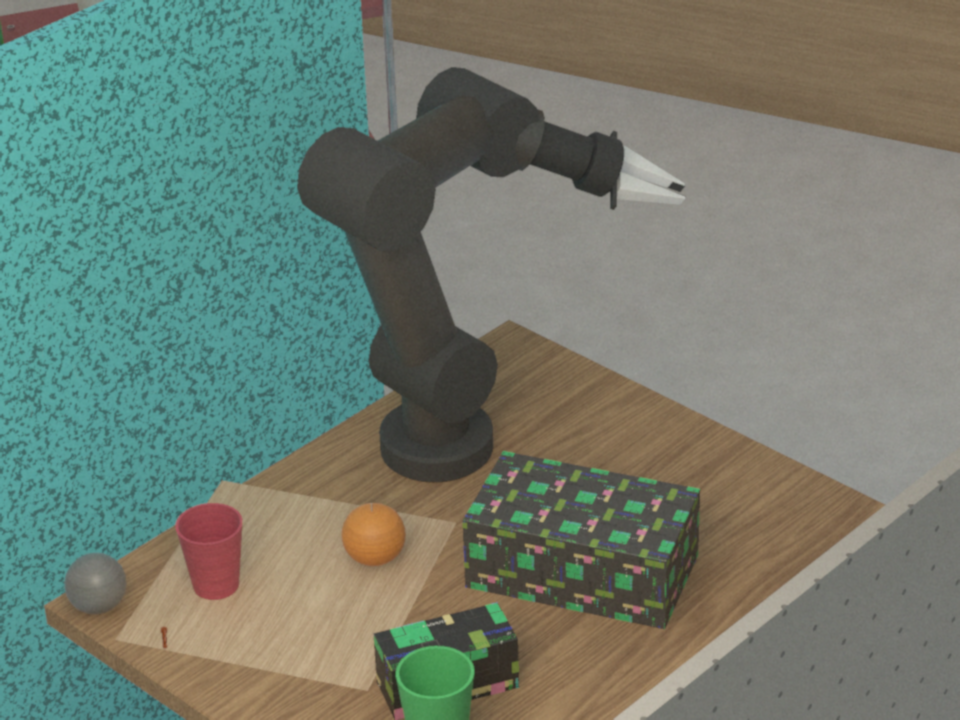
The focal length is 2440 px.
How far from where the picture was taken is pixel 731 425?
402.5cm

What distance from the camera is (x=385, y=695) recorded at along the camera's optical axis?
2509 mm

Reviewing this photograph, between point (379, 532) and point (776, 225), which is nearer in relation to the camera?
point (379, 532)

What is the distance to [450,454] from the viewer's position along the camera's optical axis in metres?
2.806

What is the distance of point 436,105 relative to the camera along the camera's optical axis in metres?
2.890

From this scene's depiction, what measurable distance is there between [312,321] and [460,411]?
486 millimetres

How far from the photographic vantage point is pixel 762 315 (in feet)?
14.084

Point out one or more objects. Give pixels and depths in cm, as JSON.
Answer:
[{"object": "cup", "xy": [211, 548], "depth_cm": 260.3}, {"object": "box", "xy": [582, 539], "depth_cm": 257.6}]

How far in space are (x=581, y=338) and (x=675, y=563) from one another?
1.681 meters

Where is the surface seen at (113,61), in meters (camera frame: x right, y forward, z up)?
(-0.418, 2.778, 0.340)

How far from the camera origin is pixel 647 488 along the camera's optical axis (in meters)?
2.646

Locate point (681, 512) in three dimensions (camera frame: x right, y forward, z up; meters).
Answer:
(0.216, 2.609, -0.163)

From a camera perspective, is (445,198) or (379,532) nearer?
(379,532)

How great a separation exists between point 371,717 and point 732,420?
1650 millimetres

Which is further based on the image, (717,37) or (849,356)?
(717,37)

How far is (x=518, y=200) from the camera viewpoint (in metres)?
4.642

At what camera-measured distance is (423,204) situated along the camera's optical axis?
2.596 m

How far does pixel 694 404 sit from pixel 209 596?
5.173 feet
